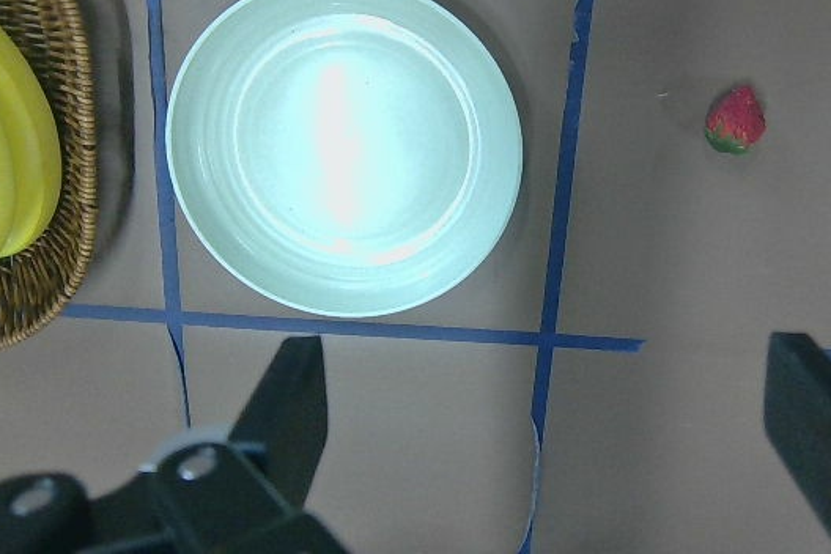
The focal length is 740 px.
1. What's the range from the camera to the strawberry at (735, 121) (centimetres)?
Close to 40 cm.
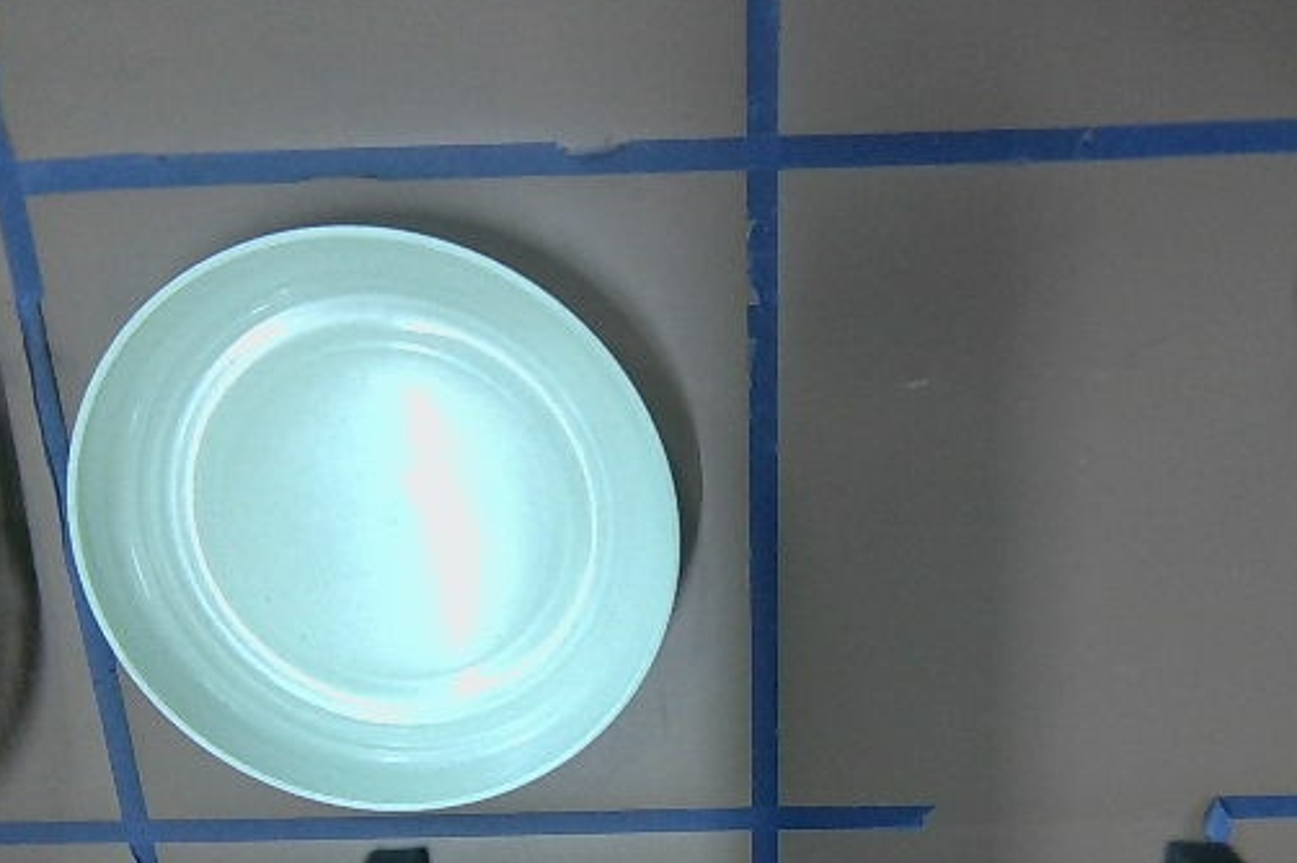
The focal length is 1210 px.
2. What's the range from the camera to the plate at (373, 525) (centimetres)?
Close to 41 cm.
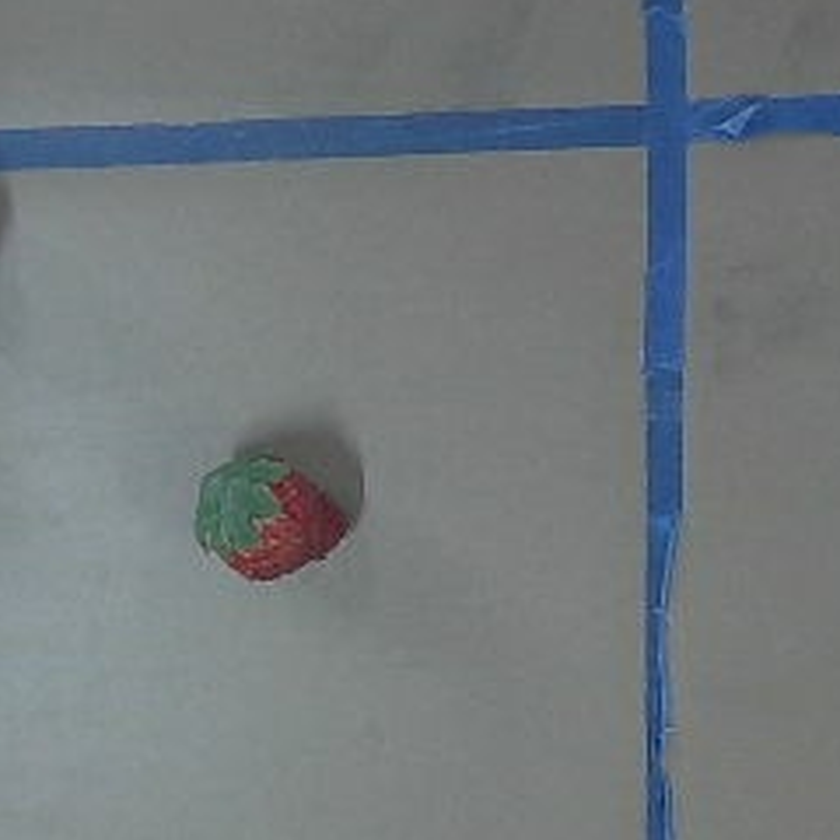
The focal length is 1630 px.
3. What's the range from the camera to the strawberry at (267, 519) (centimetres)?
Close to 40 cm.
